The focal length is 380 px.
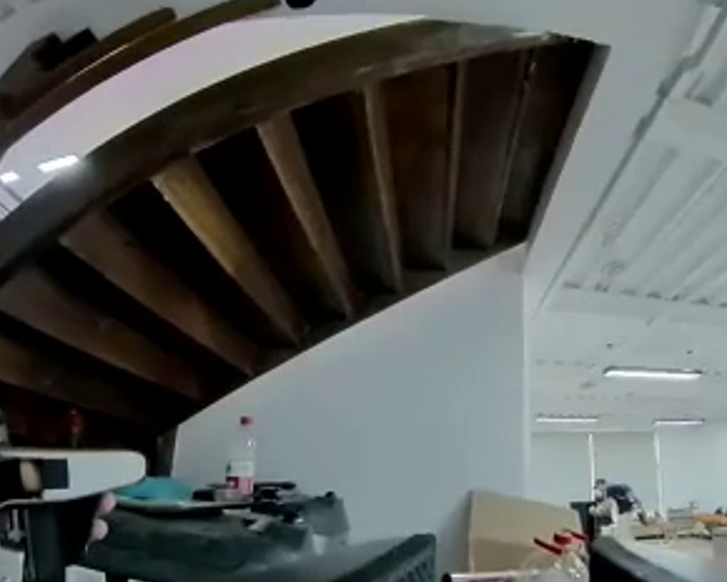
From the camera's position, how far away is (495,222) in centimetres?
179.3

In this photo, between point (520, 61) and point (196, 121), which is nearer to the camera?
point (196, 121)

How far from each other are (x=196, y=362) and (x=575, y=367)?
3.542 meters

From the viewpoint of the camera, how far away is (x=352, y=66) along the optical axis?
912 millimetres

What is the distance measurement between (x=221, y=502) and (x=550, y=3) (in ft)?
4.631

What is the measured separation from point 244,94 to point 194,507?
879 mm

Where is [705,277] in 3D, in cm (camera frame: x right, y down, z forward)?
(238.8, -20.3, 200.2)

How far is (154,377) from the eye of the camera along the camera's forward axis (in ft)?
5.248

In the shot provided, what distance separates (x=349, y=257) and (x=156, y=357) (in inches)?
36.14

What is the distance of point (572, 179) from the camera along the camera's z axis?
1.389m

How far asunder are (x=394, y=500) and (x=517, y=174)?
5.388 feet

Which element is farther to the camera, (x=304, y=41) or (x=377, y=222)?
(x=377, y=222)

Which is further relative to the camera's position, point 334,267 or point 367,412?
point 367,412

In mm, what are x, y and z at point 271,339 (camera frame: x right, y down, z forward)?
(-442, 225, 1901)

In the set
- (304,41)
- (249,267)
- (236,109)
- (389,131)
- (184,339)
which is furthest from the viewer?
(184,339)

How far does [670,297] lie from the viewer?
91.89 inches

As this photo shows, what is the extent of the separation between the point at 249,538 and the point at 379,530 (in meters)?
1.188

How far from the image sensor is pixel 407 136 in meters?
1.276

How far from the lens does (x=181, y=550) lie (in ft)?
1.744

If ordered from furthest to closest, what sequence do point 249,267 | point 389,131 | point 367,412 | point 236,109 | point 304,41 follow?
point 367,412, point 249,267, point 389,131, point 304,41, point 236,109

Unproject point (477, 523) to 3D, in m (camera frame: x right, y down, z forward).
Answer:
(0.440, 1.012, 1.416)

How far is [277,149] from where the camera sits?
1.053 metres

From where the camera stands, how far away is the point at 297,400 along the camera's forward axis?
1.865 m
